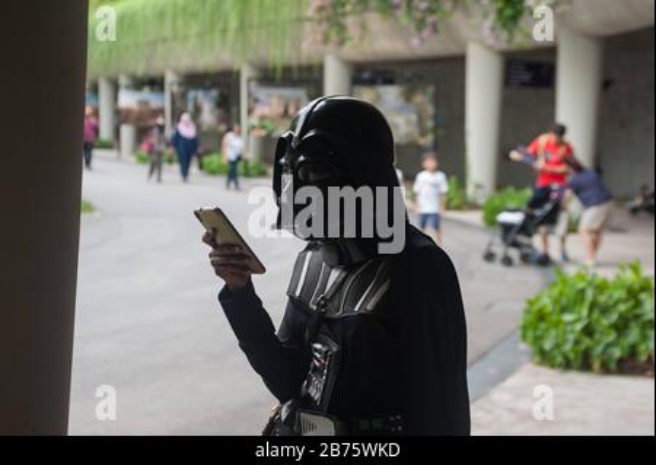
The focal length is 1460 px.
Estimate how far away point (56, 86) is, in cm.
326.6
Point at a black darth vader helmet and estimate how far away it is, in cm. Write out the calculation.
Position in the image: (334, 150)
Opposite edges: (273, 180), (388, 126)
Apparent size = sqrt((388 - 273)**2 + (180 - 126)**2) = 127 px
Physical size ~ 27.2 cm
Depth = focal length * physical size / apparent size = 1460 * 27.2 / 127 = 312.7 cm
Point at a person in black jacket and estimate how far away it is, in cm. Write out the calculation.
Position in the image: (352, 295)
Opposite edges: (314, 102), (381, 432)
Apparent size = sqrt((381 - 314)**2 + (432 - 102)**2) = 337 px
Physical size ~ 72.6 cm
Depth = focal length * physical size / apparent size = 1460 * 72.6 / 337 = 314.5 cm
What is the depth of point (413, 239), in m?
3.186
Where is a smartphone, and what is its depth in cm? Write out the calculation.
Position in the image: (228, 235)
Opposite edges: (200, 209), (264, 271)
Apparent size = sqrt((264 - 200)**2 + (271 - 209)**2) = 89 px
Physical size ~ 18.4 cm
Depth = focal length * physical size / apparent size = 1460 * 18.4 / 89 = 301.8 cm
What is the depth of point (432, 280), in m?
3.169
